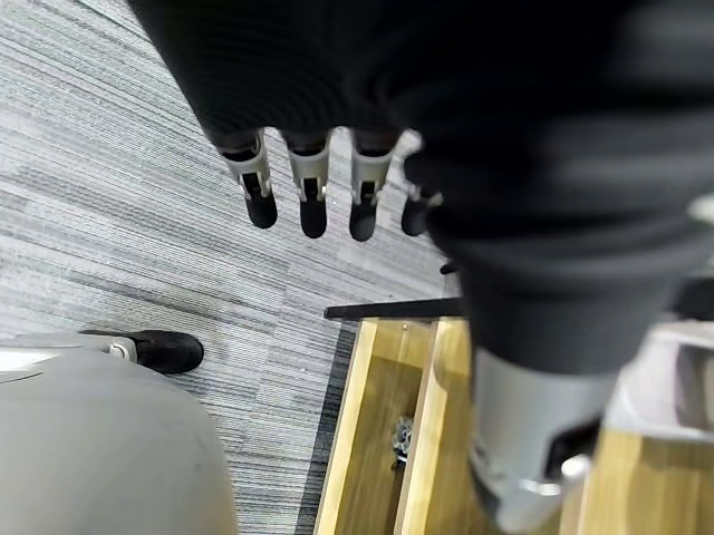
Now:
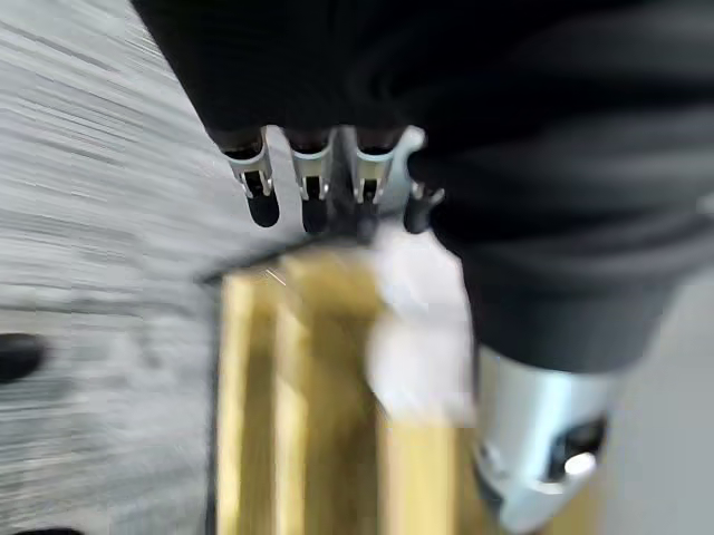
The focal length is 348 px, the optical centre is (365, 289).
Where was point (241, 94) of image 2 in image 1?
on the gripper
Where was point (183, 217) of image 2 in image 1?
[338, 262]
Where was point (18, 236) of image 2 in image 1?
[220, 253]
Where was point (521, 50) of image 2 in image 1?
on the gripper
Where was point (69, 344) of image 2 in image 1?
[227, 350]
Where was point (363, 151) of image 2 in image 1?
on the gripper
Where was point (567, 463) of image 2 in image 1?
on the gripper
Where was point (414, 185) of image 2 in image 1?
on the gripper
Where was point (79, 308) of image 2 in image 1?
[243, 321]
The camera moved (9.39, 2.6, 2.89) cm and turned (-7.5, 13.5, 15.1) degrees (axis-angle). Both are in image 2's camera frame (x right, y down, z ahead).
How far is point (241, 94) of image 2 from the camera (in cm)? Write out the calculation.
Match in image 1: it moves with the camera, so can't triangulate
Estimated depth ≈ 7.2 cm
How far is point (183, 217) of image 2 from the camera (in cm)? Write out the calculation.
Match in image 1: (338, 262)
Lens distortion: small
Corrected for the turn = (338, 262) rotated by (7.5, -13.5, -15.1) degrees = (239, 233)
Shift in x = 239 − 183 = 56 px
Pixels from centre = 239 − 365 = -126 px
Depth = (focal length × move right − pixels from centre × move ahead) ÷ shift = (348 × 9.39 − (-126) × 2.89) ÷ 56 = (3267.72 − (-364.14)) ÷ 56 = 3631.86 ÷ 56 = 64.9 cm
